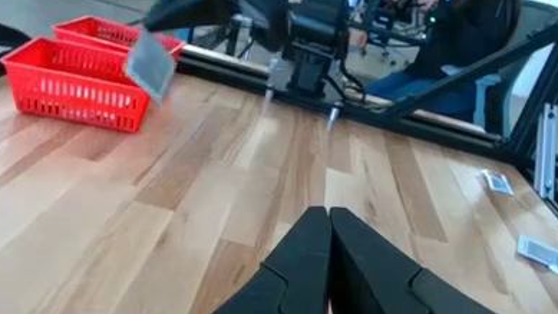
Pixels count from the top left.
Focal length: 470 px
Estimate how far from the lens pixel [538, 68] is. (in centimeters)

76.5

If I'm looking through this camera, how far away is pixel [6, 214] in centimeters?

35.6

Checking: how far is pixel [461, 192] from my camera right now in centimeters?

61.3

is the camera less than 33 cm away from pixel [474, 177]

No.

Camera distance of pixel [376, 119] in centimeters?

77.0

